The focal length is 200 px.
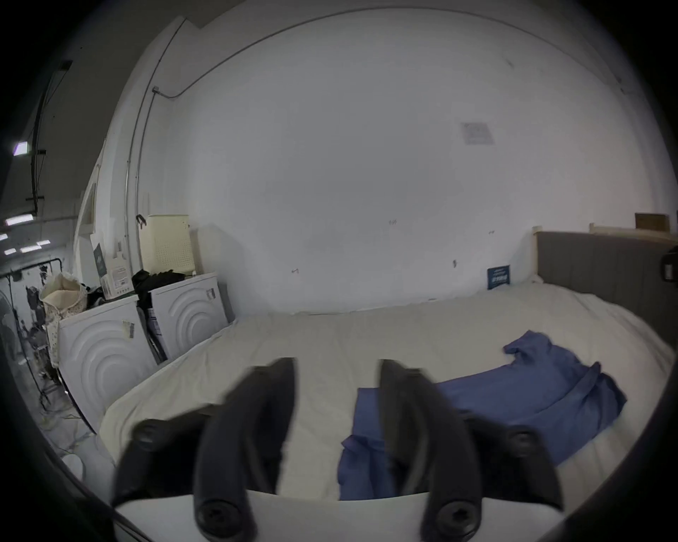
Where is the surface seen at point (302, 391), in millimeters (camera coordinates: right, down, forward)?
(-99, 323, 479)

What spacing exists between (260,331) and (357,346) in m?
0.537

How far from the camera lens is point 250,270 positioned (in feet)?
4.386

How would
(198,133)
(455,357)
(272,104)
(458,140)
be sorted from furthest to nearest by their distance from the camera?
(198,133)
(272,104)
(458,140)
(455,357)

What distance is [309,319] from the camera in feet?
3.365

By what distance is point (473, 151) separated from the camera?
891 mm

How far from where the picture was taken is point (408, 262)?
1.100m

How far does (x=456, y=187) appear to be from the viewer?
0.966m

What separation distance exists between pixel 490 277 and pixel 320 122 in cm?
143.8

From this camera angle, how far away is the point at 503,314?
2.081 ft

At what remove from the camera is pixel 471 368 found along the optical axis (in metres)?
0.425

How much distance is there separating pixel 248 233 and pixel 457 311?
133.9 centimetres

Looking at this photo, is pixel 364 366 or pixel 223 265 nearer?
pixel 364 366

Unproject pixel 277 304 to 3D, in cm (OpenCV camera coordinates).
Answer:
(-42.5, 22.0, 132.6)

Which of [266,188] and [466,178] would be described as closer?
[466,178]

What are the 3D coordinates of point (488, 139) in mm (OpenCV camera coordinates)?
(931, -828, 845)

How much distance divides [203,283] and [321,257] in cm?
80.8

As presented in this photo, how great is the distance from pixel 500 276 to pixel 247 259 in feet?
5.522

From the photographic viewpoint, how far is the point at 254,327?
1.000 m

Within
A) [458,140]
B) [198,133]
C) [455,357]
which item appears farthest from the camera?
[198,133]

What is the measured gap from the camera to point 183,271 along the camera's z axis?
119.1cm

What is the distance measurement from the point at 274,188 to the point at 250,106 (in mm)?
804

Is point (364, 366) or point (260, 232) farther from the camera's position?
point (260, 232)
